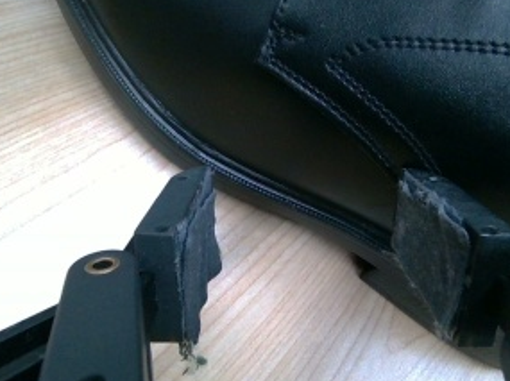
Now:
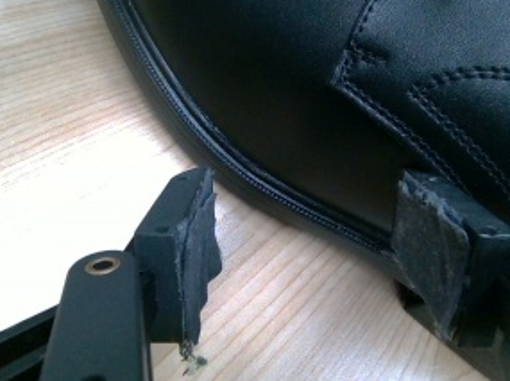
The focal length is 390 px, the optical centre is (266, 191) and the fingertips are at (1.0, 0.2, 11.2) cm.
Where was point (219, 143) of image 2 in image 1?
[171, 126]
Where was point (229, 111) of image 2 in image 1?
[177, 94]
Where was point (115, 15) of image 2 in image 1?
[71, 11]
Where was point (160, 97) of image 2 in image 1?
[116, 86]
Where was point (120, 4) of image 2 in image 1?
[75, 1]
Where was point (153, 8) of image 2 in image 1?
[103, 1]
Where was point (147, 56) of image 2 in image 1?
[102, 48]
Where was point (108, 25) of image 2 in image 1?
[67, 22]
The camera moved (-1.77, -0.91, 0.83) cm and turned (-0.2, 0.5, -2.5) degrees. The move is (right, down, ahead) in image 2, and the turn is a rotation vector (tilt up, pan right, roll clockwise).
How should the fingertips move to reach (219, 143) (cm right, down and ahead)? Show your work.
Match in image 1: (171, 126)
Lens distortion: small
Corrected for the turn = (171, 126) rotated by (0.2, -0.5, 2.5) degrees = (170, 120)
Parallax in x = 170 − 219 = -49 px
Pixels from centre = 170 − 266 = -96 px
Depth = (focal length × move right − pixels from centre × move ahead) / parallax = (390 × (-1.77) − (-96) × 0.83) / (-49) = (-690.3 − (-79.68)) / (-49) = -610.62 / (-49) = 12.5 cm
Right of the camera = (x − centre x) × depth / focal length = (219 − 266) × 12.5 / 390 = -1.5 cm
Down from the camera = (y − centre y) × depth / focal length = (143 − 191) × 12.5 / 390 = -1.5 cm
From the fingertips = (right, down, depth) − fingertips = (-1.5, -1.5, 12.5) − (1.0, 0.2, 11.2) = (-2.5, -1.7, 1.3) cm
Between the fingers? no
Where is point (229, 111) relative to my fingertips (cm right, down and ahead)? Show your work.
Match in image 1: (177, 94)
Lens distortion: small
Corrected for the turn = (177, 94) rotated by (0.2, -0.5, 2.5) degrees = (178, 88)
Parallax in x = 178 − 229 = -51 px
Pixels from centre = 178 − 266 = -88 px
Depth = (focal length × move right − pixels from centre × move ahead) / parallax = (390 × (-1.77) − (-88) × 0.83) / (-51) = (-690.3 − (-73.04)) / (-51) = -617.26 / (-51) = 12.1 cm
Right of the camera = (x − centre x) × depth / focal length = (229 − 266) × 12.1 / 390 = -1.1 cm
Down from the camera = (y − centre y) × depth / focal length = (111 − 191) × 12.1 / 390 = -2.5 cm
From the fingertips = (right, down, depth) − fingertips = (-1.1, -2.5, 12.1) − (1.0, 0.2, 11.2) = (-2.1, -2.7, 0.9) cm
Between the fingers? no
